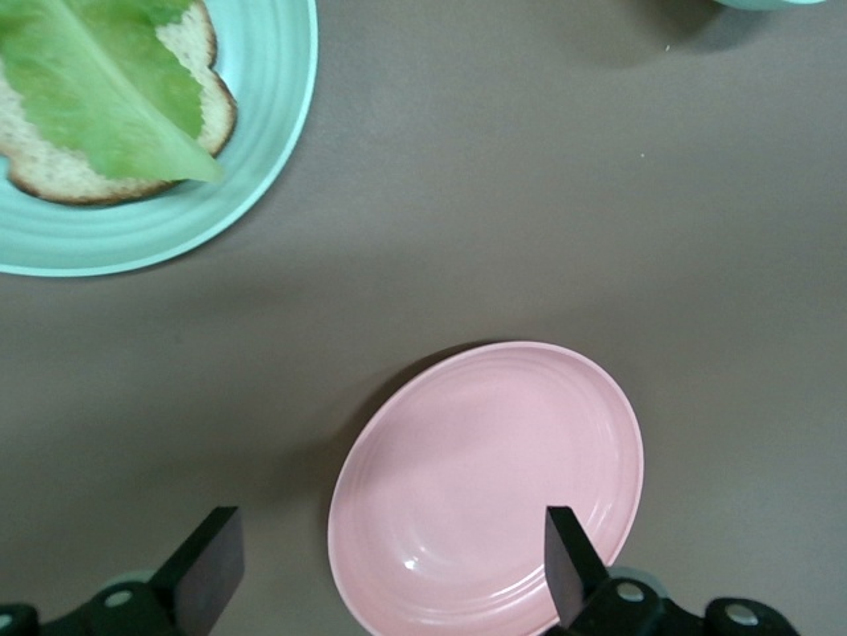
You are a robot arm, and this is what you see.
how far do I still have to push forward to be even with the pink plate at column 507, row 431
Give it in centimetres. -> 14.4 cm.
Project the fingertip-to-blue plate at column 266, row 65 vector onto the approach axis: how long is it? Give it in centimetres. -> 7.4 cm along the approach axis.
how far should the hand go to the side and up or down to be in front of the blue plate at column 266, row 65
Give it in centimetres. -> Needs 6.0 cm to the left and 16.9 cm up to point at the blue plate at column 266, row 65.
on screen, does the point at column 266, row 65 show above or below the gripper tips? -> The point at column 266, row 65 appears above the gripper tips in the picture.
